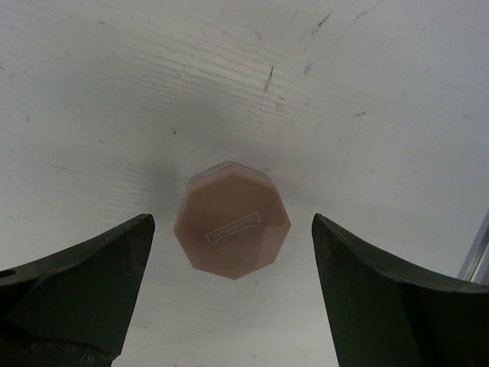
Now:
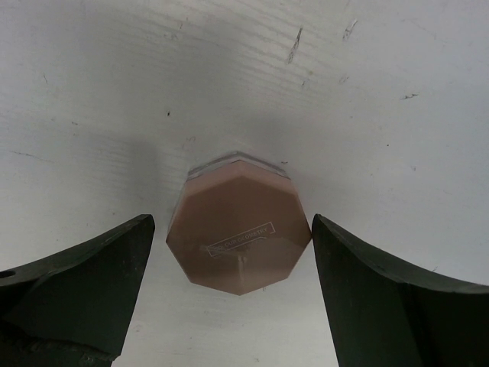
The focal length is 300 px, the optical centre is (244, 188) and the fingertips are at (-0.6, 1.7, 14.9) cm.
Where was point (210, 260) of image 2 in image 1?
[209, 246]
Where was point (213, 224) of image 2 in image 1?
[211, 214]
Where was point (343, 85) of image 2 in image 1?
[308, 107]
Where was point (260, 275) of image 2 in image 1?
[251, 260]
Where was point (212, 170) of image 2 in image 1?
[209, 174]
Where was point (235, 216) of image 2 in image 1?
[228, 208]
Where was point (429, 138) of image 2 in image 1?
[380, 146]
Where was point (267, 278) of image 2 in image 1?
[256, 262]
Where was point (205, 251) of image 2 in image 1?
[205, 239]
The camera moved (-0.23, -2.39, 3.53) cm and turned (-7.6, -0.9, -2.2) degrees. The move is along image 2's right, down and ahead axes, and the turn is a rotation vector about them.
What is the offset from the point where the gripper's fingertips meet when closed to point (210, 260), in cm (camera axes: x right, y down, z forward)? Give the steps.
In image 1: (209, 246)
Lens distortion: small
Corrected for the turn = (209, 246) rotated by (7.6, 0.9, 2.2) degrees = (213, 204)
Parallax in y = 204 - 260 = -56 px
Pixels from centre = 204 - 188 = 16 px
Depth = (focal length × move down - pixels from centre × move ahead) / parallax = (300 × (-2.39) - 16 × 3.53) / (-56) = (-717 - 56.48) / (-56) = -773.48 / (-56) = 13.8 cm
Right of the camera = (x - centre x) × depth / focal length = (210 - 244) × 13.8 / 300 = -1.6 cm
Down from the camera = (y - centre y) × depth / focal length = (260 - 188) × 13.8 / 300 = 3.3 cm
From the fingertips = (right, down, depth) - fingertips = (-1.6, 3.3, 13.8) - (-0.6, 1.7, 14.9) = (-1.0, 1.6, -1.1) cm
Between the fingers? yes
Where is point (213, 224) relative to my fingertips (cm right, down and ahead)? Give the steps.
In image 1: (211, 214)
Lens distortion: small
Corrected for the turn = (211, 214) rotated by (7.6, 0.9, 2.2) degrees = (216, 173)
Parallax in y = 173 - 224 = -51 px
Pixels from centre = 173 - 188 = -15 px
Depth = (focal length × move down - pixels from centre × move ahead) / parallax = (300 × (-2.39) - (-15) × 3.53) / (-51) = (-717 - (-52.95)) / (-51) = -664.05 / (-51) = 13.0 cm
Right of the camera = (x - centre x) × depth / focal length = (213 - 244) × 13.0 / 300 = -1.3 cm
Down from the camera = (y - centre y) × depth / focal length = (224 - 188) × 13.0 / 300 = 1.6 cm
From the fingertips = (right, down, depth) - fingertips = (-1.3, 1.6, 13.0) - (-0.6, 1.7, 14.9) = (-0.7, -0.1, -1.9) cm
Between the fingers? maybe
